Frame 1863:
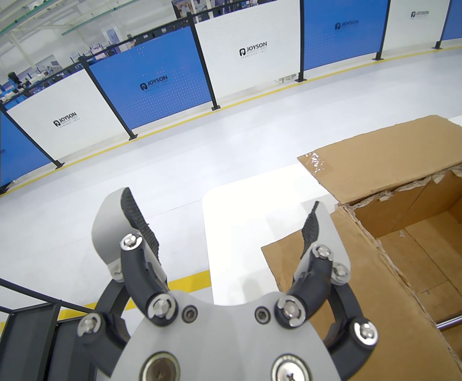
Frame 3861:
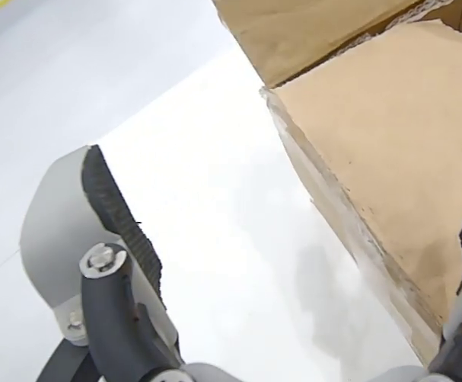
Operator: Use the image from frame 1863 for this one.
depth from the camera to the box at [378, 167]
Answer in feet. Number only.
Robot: 0.8
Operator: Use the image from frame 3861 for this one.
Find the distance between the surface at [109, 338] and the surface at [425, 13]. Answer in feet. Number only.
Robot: 0.8
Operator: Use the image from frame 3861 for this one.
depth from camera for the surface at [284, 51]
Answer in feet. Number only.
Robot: 0.7
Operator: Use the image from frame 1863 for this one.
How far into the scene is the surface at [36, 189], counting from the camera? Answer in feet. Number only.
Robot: 7.8
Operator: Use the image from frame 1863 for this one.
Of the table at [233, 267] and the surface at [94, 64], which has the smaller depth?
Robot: table at [233, 267]
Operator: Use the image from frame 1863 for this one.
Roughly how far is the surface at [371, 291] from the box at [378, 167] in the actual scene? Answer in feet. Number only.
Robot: 0.6
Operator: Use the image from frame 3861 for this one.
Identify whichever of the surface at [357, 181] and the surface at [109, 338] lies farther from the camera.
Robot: surface at [357, 181]
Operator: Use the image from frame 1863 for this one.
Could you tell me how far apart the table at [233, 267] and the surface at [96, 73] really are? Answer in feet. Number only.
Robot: 9.6
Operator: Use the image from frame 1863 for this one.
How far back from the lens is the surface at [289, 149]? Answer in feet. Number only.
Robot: 5.4
